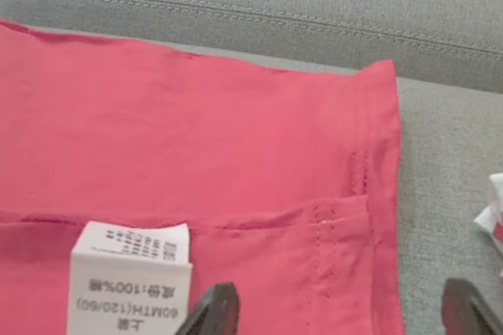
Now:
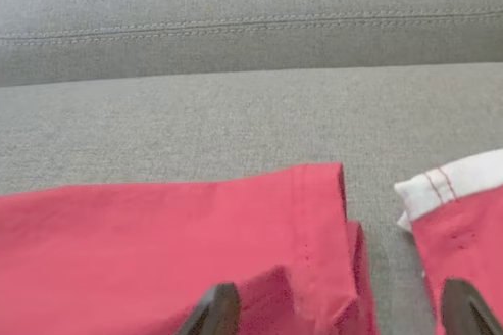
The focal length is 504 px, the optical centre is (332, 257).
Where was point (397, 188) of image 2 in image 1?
[493, 179]
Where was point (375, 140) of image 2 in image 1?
[441, 142]
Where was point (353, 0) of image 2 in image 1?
[396, 17]
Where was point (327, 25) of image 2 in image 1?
[367, 35]
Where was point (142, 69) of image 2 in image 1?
[172, 42]
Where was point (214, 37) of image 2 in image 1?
[253, 25]
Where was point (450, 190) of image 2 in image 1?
out of view
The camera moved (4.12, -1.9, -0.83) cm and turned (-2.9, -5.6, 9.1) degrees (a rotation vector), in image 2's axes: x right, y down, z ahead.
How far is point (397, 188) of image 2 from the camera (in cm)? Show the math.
Same point in image 1: (493, 179)
Lens distortion: small
Without the rotation = (493, 179) rotated by (2.9, 5.6, -9.1) degrees = (534, 120)
Parallax in x = 534 - 397 = 137 px
Pixels from centre = 534 - 332 = 202 px
Depth = (focal length * move right - pixels from centre * move ahead) / parallax = (504 * 4.12 - 202 * (-0.83)) / 137 = (2076.48 - (-167.66)) / 137 = 2244.14 / 137 = 16.4 cm
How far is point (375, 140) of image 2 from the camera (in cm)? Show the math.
Same point in image 1: (441, 142)
Lens distortion: small
Without the rotation = (441, 142) rotated by (2.9, 5.6, -9.1) degrees = (473, 91)
Parallax in x = 473 - 375 = 98 px
Pixels from centre = 473 - 332 = 141 px
Depth = (focal length * move right - pixels from centre * move ahead) / parallax = (504 * 4.12 - 141 * (-0.83)) / 98 = (2076.48 - (-117.03)) / 98 = 2193.51 / 98 = 22.4 cm
